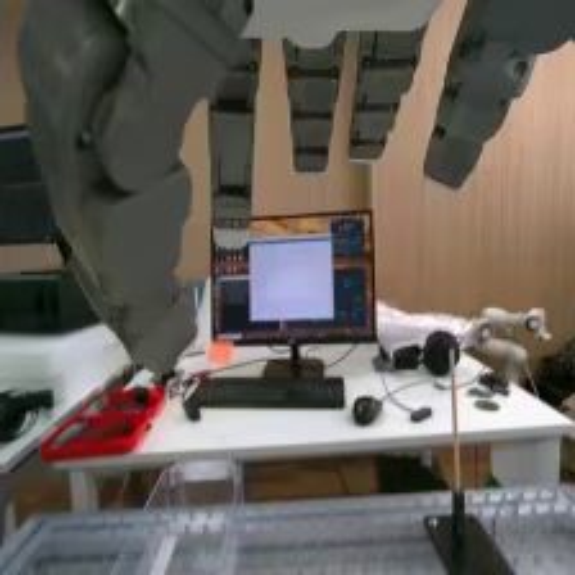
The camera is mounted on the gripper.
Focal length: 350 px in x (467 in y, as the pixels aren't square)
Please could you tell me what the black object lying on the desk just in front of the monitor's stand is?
A keyboard

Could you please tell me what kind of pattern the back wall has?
A light wood-grain pattern

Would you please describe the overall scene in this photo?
Grey robotic fingers hang down from the top of the view, in front of a white desk in a room with wood-look walls. The desk holds a lit monitor, a black keyboard, a red tray and various small dark items and cables. Clear plastic containers and a thin upright rod on a black base are in the foreground.

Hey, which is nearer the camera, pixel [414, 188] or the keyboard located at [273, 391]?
The keyboard located at [273, 391], it seems.

